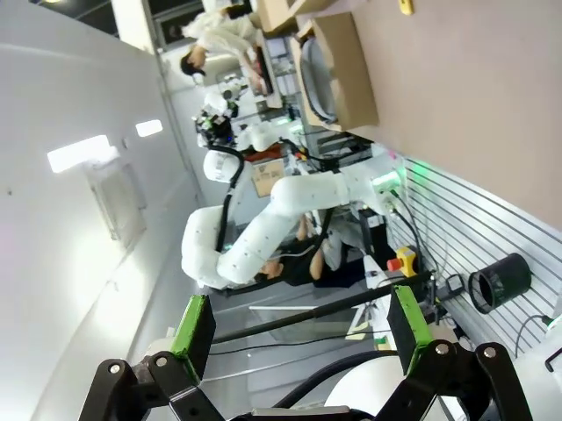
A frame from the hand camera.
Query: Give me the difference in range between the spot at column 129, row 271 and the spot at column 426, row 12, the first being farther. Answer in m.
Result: 2.50 m
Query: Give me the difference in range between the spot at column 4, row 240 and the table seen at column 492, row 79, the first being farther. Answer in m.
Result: 1.13 m
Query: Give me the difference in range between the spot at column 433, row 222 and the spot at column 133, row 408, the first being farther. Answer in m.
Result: 0.71 m
